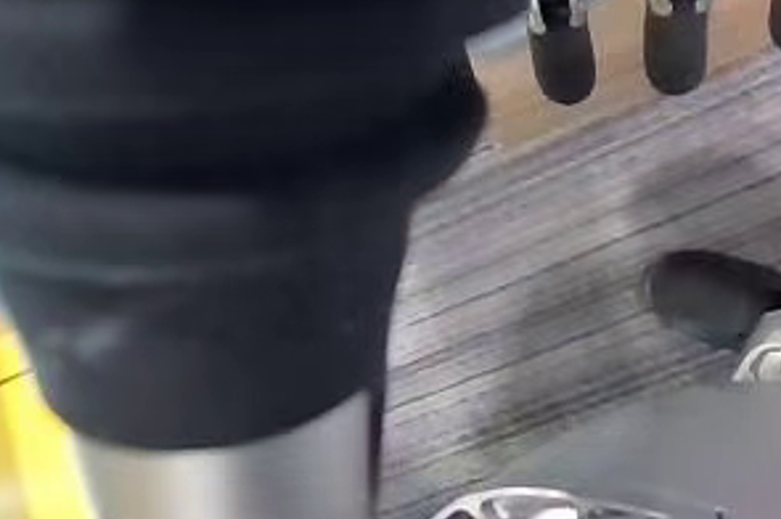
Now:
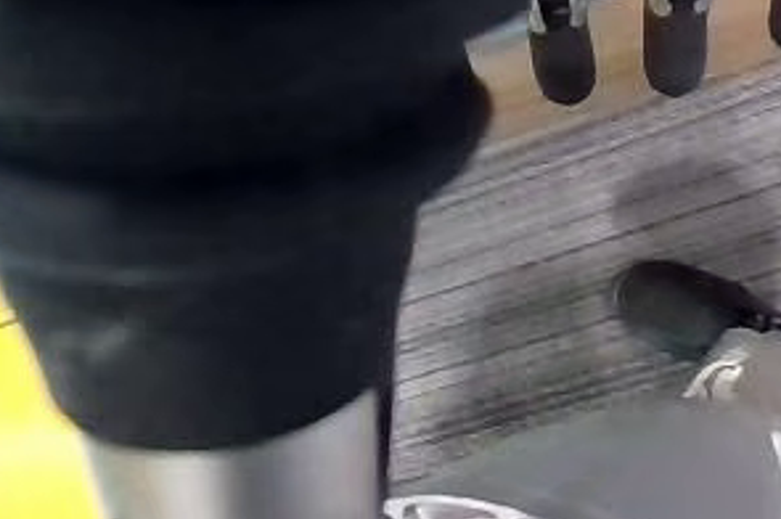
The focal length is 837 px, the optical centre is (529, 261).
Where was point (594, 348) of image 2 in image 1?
[630, 342]
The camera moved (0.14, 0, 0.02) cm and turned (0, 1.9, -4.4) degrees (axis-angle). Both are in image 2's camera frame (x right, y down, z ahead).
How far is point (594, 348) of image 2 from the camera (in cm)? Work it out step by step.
Same point in image 1: (630, 342)
Lens distortion: small
Without the rotation = (630, 342) rotated by (0, -1.9, 4.4) degrees = (595, 348)
Shift in x = 595 - 594 = 1 px, too small to triangulate
Depth by eye ≈ 73.8 cm
